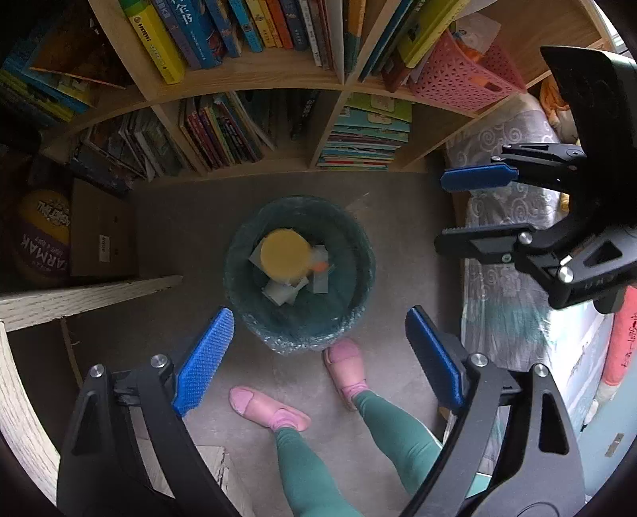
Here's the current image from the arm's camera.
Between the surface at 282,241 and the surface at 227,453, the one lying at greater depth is the surface at 227,453.
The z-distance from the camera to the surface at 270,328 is 0.38 metres.
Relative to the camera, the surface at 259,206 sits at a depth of 0.63 metres.
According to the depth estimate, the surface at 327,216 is 0.43 metres from the camera.
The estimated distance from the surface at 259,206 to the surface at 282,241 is 0.35 metres.
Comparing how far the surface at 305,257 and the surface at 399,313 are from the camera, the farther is the surface at 399,313.
